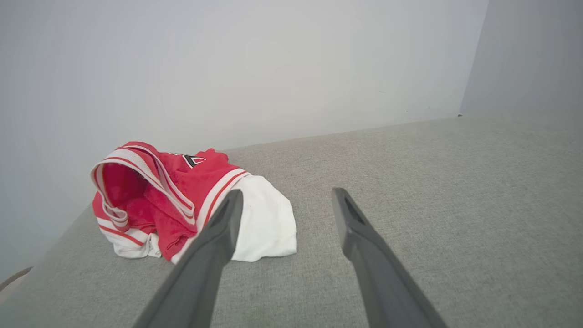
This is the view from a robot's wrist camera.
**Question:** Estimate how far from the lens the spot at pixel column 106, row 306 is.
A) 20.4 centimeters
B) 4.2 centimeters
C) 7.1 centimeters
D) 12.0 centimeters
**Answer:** A) 20.4 centimeters

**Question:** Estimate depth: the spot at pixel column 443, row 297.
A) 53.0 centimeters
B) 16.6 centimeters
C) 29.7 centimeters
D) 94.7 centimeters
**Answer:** B) 16.6 centimeters

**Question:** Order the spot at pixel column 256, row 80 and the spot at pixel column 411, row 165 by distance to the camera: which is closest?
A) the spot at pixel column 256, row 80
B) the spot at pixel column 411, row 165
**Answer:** B) the spot at pixel column 411, row 165

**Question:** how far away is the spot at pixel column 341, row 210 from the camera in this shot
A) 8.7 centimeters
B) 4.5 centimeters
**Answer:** A) 8.7 centimeters

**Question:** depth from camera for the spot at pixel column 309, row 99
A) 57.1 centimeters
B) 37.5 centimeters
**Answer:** A) 57.1 centimeters

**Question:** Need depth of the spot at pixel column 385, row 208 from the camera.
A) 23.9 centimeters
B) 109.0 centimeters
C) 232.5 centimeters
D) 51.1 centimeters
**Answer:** A) 23.9 centimeters

